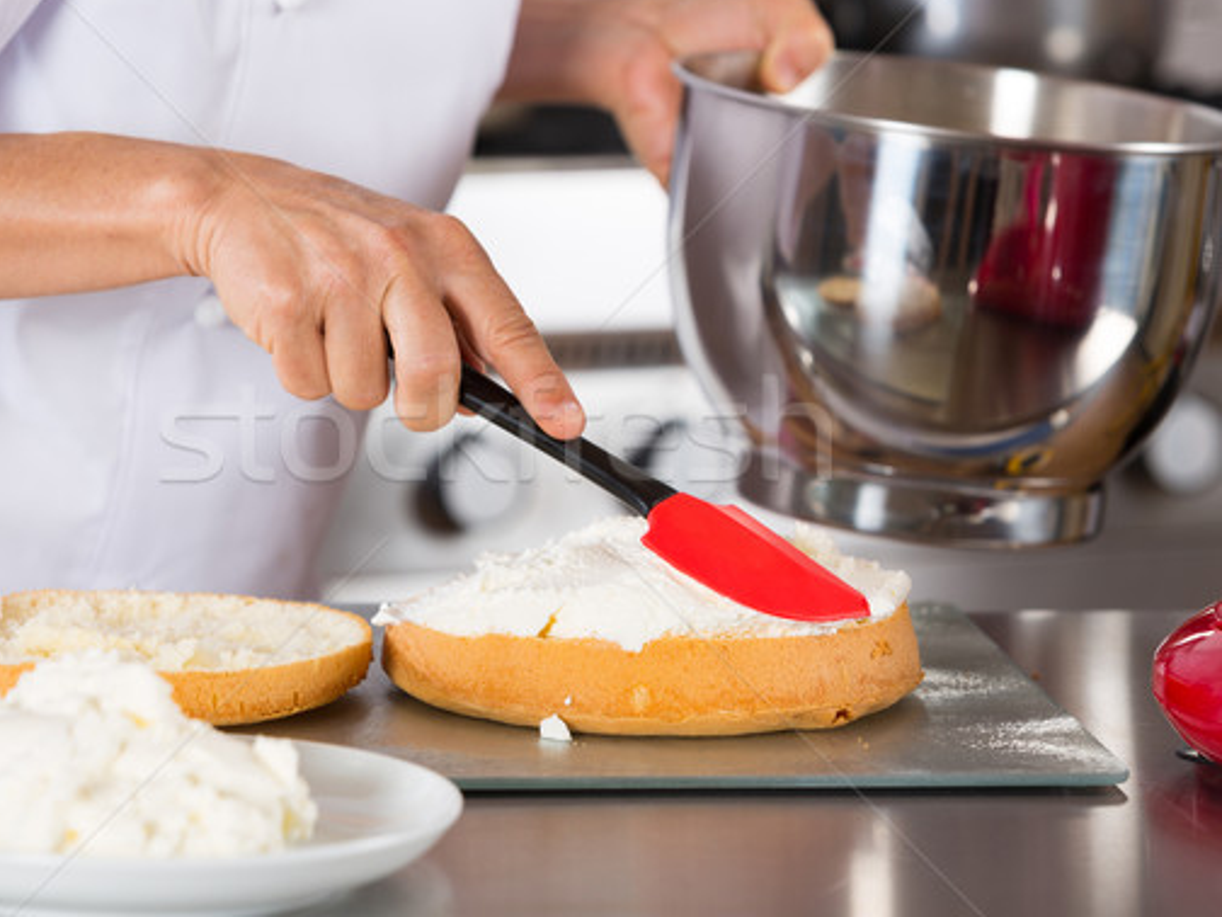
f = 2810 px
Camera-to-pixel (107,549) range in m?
1.53 m, roughly.
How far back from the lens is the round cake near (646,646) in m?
1.18 m or so.
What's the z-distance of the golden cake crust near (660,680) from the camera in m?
Close to 1.17 m.
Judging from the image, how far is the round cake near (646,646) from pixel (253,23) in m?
About 0.47 m.
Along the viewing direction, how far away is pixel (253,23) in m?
It's about 1.48 m away.
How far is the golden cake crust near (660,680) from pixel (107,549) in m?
About 0.46 m apart.
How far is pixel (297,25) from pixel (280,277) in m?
I'd say 0.31 m.
